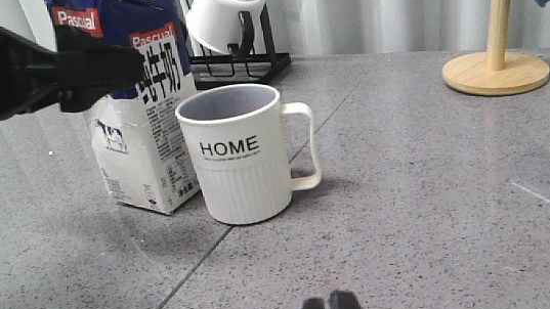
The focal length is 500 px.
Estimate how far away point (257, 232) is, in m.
0.413
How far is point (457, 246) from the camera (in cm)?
36.7
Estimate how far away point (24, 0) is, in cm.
100.2
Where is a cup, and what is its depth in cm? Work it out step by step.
Position in the image: (242, 158)
Edge pixels: (234, 85), (277, 213)
Size in pixels = sqrt((277 - 234)**2 + (213 - 85)**2) = 135 px
Actual size ~ 11.5 cm
Depth = focal length * actual size / size in pixels = 500 * 11.5 / 135 = 42.6 cm
